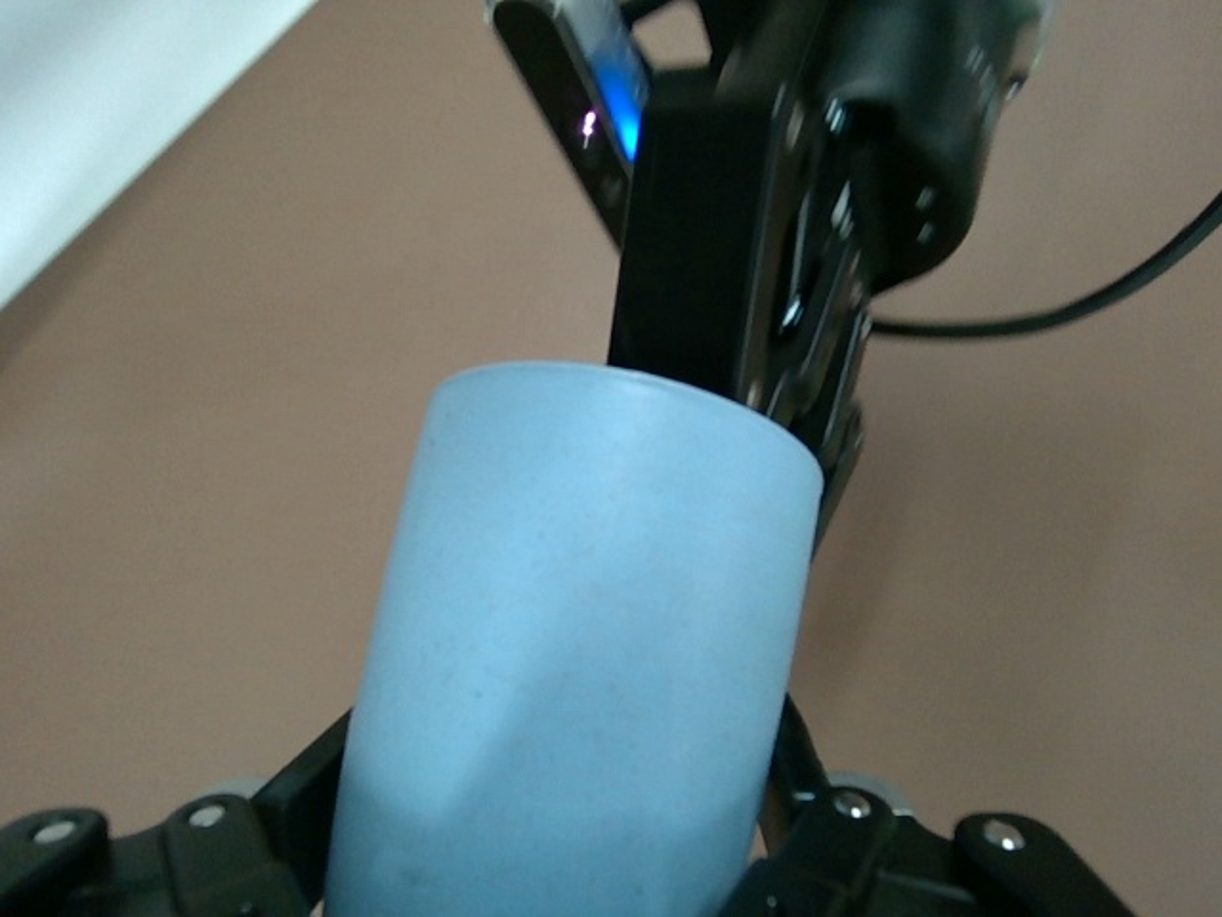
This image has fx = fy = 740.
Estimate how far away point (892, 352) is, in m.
0.502
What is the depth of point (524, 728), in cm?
9.4
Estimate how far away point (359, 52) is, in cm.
53.5
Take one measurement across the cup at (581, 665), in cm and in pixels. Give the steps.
Actual size: about 6.4 cm
Endpoints: (375, 621), (782, 708)
Apparent size = sqrt((782 - 375)^2 + (708 - 621)^2) = 416 px
